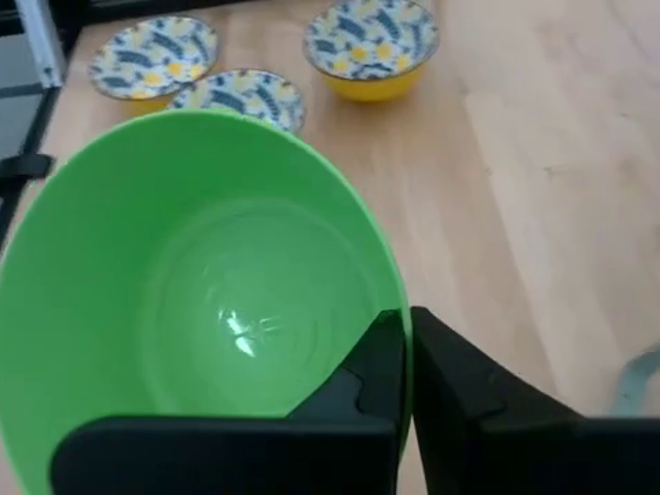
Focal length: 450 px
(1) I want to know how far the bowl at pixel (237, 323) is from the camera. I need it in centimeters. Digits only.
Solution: 15.6
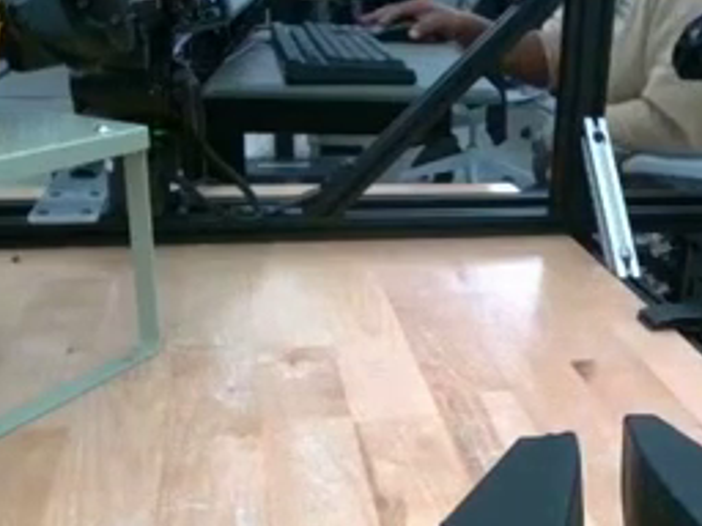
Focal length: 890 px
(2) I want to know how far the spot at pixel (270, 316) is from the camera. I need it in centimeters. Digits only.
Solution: 62.1
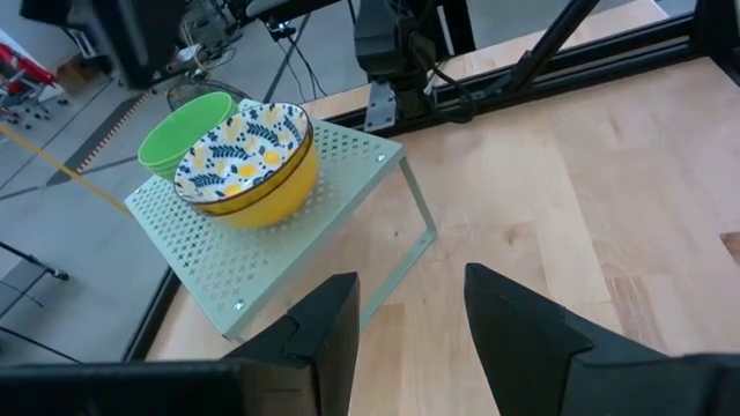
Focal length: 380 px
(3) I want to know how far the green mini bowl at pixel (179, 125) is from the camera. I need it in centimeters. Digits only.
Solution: 43.1
